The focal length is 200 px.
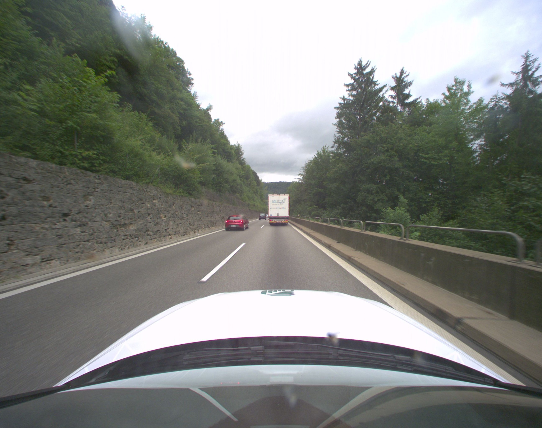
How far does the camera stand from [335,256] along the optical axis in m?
7.20

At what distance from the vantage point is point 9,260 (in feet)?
15.7

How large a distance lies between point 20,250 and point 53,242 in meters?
0.78

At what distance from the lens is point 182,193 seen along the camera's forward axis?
15.5 m

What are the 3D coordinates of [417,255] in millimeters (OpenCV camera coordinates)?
(3086, 917, 4379)

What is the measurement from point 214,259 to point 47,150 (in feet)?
21.2

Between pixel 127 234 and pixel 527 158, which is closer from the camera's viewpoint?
pixel 127 234

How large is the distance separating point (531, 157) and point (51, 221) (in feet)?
74.5

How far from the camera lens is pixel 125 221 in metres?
8.79

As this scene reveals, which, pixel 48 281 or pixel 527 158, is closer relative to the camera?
pixel 48 281

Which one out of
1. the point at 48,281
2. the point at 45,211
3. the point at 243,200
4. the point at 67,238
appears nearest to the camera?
the point at 48,281

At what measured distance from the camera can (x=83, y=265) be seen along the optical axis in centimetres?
613

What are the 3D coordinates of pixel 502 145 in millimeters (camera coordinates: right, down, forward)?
(14476, -4214, 12891)

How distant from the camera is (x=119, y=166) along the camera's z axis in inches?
368

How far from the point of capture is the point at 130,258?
7155mm

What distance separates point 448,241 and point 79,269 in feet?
54.1

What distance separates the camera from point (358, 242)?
750cm

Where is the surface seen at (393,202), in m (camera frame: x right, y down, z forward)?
(11.62, -0.97, 19.83)

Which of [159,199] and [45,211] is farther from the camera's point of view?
[159,199]

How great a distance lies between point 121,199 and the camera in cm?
886

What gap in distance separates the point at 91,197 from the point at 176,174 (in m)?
7.57

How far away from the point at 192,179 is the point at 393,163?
16.7m

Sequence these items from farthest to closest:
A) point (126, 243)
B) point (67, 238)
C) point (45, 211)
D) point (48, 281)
point (126, 243), point (67, 238), point (45, 211), point (48, 281)
